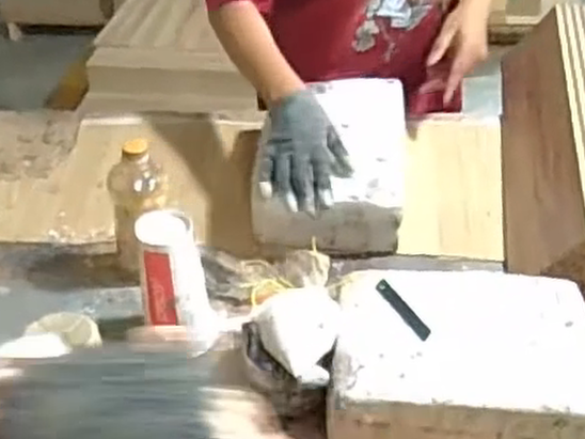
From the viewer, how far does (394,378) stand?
0.773 metres

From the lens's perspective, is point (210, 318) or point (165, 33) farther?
point (165, 33)

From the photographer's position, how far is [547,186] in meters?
1.069

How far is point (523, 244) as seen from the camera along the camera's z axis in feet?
3.422

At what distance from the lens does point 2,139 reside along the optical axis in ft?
4.132

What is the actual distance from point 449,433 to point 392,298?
165 millimetres

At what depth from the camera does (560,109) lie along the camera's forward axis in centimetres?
113.4

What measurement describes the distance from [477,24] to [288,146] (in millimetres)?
405

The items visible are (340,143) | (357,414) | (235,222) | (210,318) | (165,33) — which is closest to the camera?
(357,414)

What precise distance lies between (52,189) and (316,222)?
40.9cm

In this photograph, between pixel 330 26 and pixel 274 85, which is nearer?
pixel 274 85

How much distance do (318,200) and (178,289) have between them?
0.772ft

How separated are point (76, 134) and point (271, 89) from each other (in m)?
0.351

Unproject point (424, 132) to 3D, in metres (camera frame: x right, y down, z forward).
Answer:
(0.211, -0.139, 1.280)

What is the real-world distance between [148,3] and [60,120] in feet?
4.522

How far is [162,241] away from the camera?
83.8cm

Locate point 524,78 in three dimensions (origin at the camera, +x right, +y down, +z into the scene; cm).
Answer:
(37.2, -22.6, 128.6)

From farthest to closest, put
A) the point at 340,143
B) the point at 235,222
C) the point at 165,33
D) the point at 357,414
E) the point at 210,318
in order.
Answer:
1. the point at 165,33
2. the point at 235,222
3. the point at 340,143
4. the point at 210,318
5. the point at 357,414

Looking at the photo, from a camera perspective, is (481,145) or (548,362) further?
(481,145)

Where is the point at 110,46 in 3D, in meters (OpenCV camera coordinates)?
(-0.579, -0.551, 2.501)

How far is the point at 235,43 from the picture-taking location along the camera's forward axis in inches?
45.14

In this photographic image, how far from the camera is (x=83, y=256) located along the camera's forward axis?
1.061 m

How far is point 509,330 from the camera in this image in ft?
2.707
